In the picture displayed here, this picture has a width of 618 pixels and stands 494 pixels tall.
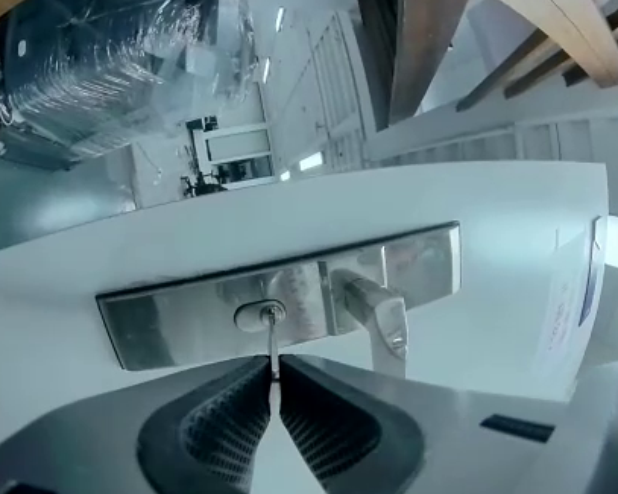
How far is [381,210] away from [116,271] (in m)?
0.225

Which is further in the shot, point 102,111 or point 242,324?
point 102,111

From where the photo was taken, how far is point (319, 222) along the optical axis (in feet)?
0.598

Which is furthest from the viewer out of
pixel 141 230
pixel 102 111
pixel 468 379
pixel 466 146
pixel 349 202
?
pixel 466 146

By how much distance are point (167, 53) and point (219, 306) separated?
72.7 centimetres

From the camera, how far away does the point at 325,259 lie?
0.589ft

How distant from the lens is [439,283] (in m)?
0.222

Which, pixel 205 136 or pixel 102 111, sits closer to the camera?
pixel 102 111

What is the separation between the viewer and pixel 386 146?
201.3cm

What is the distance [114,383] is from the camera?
14.7 cm

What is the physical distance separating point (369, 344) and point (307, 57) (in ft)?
10.825

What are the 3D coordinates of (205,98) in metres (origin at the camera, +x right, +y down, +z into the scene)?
(-0.367, -0.560, 0.707)

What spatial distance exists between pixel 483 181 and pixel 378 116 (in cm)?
194.0

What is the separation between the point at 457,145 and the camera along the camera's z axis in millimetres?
1424

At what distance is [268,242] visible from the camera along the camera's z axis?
171 mm

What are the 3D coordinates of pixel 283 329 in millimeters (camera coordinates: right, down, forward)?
(-20, 66, 176)

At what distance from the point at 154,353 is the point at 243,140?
349.1cm

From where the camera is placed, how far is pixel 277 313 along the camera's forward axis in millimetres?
171

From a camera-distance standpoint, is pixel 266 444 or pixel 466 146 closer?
pixel 266 444

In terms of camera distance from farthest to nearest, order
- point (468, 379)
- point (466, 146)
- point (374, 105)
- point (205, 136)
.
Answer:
point (205, 136)
point (374, 105)
point (466, 146)
point (468, 379)

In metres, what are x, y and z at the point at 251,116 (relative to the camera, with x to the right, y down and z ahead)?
(-0.816, -1.968, 3.080)

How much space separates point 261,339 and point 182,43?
756mm

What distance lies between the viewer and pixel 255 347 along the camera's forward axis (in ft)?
0.569
